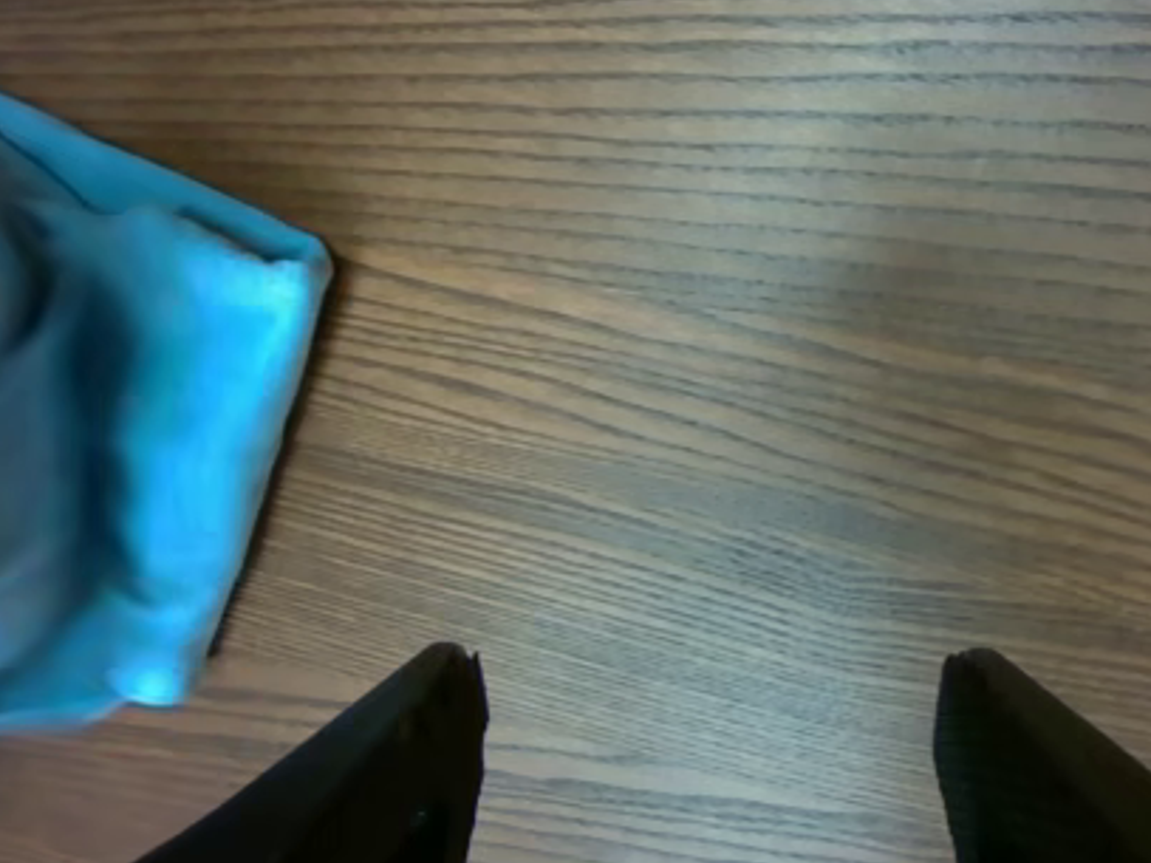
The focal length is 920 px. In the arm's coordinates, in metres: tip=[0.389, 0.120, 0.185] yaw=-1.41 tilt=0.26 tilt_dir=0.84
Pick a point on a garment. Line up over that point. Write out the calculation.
Garment: at (89, 513)
Where the gripper would land: (815, 335)
Error right in the image ≈ -0.250 m
Error up in the image ≈ -0.070 m
Image right, in the arm's axes = (cos(yaw), sin(yaw)) = (cos(-1.41), sin(-1.41)) = (0.160, -0.987)
Image up, in the arm's axes = (-sin(yaw), cos(yaw)) = (0.987, 0.160)
Move = error right × image right + error up × image up = -0.250 × (0.160, -0.987) + (-0.070) × (0.987, 0.160) = (-0.109, 0.236) m
Goal = tip + move = (0.389, 0.120) + (-0.109, 0.236) = (0.280, 0.356) m
Distance to move = √((-0.109)² + 0.236²) = 0.260 m
Lined up before moving (within 0.02 m)? 0.260 ≥ 0.02, so no
